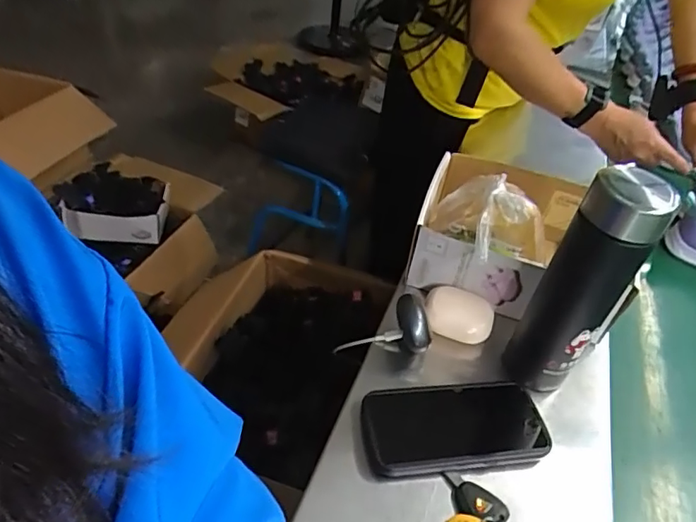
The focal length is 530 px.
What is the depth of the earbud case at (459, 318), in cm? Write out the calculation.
Edges: (425, 313), (494, 313)
Actual span: about 7.3 cm
Apparent span = 494 - 425 = 69 px
Distance = focal length * actual span / apparent span = 530 * 7.3 / 69 = 56.1 cm
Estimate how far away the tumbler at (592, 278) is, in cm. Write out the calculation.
Edges: (650, 171), (528, 389)
Actual span: about 22.1 cm
Apparent span = sqrt((650 - 528)^2 + (389 - 171)^2) = 250 px
Distance = focal length * actual span / apparent span = 530 * 22.1 / 250 = 46.9 cm
